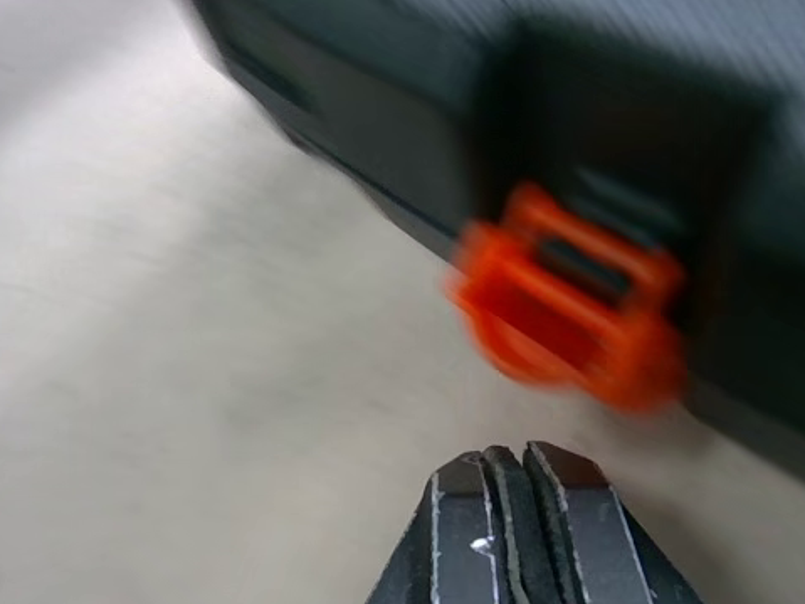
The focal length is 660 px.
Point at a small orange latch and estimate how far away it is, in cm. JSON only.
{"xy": [536, 325], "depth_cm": 8.7}
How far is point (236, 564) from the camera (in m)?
0.12
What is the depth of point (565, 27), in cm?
7.2
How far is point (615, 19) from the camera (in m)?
0.07
